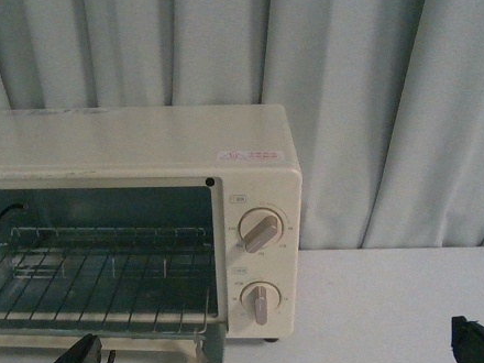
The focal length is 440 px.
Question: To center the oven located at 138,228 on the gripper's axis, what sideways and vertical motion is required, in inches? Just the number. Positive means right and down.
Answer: [-4.4, 7.0]

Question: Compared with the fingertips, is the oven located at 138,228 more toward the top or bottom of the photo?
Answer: top

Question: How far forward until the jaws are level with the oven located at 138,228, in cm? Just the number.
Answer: 37.7

